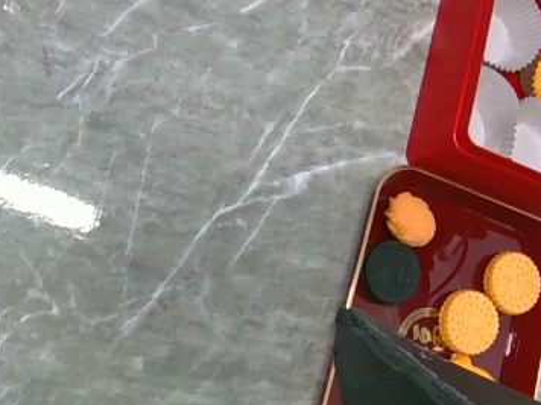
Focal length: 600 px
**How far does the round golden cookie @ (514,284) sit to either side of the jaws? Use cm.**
right: 25.3

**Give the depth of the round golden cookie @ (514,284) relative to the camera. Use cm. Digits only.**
44.9

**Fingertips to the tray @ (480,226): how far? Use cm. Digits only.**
39.1

